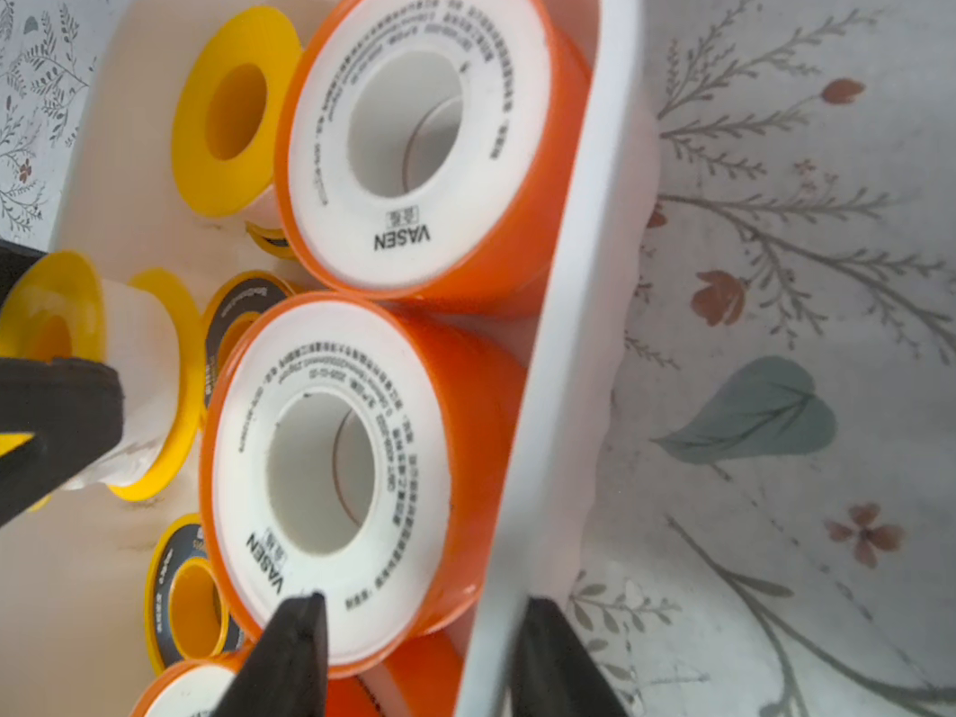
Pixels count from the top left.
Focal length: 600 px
- How far is the yellow sealing tape spool at (245, 68) from where the fingertips are?
- approx. 0.146 metres
